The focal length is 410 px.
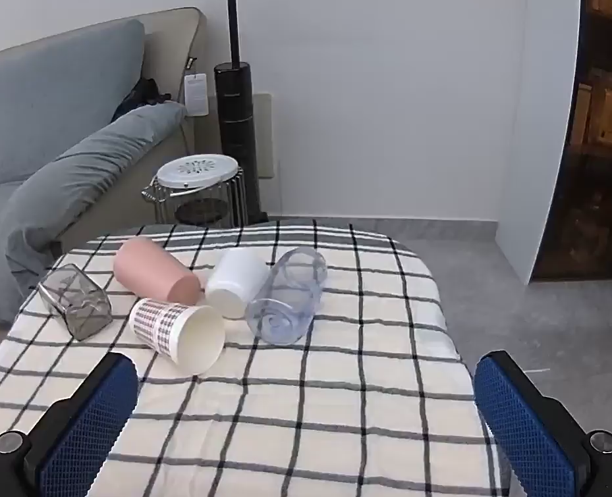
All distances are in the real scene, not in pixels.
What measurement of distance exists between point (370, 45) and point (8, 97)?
1.314 metres

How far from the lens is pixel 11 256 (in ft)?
1.902

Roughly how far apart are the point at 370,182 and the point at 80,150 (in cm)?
106.4

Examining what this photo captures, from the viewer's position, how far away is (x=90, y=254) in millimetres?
601

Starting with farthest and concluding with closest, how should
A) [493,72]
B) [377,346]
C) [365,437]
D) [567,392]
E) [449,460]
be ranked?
1. [493,72]
2. [567,392]
3. [377,346]
4. [365,437]
5. [449,460]

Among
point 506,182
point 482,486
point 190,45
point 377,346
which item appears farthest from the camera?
point 506,182

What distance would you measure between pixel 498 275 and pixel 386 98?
29.80 inches

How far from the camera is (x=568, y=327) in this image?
3.609 feet

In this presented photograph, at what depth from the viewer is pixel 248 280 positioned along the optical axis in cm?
45.8

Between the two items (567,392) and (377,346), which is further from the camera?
(567,392)

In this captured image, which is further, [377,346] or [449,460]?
[377,346]

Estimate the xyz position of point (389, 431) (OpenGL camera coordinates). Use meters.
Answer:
(0.075, -0.166, -0.336)

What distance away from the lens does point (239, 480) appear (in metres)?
0.294

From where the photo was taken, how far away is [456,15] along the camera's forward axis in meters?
1.168

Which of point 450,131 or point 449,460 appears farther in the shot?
point 450,131

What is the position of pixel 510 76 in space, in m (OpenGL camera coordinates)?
(0.749, 0.624, -1.254)

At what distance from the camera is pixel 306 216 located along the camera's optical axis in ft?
5.249

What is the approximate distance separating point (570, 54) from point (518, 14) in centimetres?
33.9

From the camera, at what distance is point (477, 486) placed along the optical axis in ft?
0.906

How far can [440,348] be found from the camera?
42.5 cm

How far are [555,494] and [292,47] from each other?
4.654ft

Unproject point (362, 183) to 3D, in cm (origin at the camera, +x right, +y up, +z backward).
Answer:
(21.4, 24.4, -151.7)

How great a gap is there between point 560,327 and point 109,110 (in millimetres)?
1563
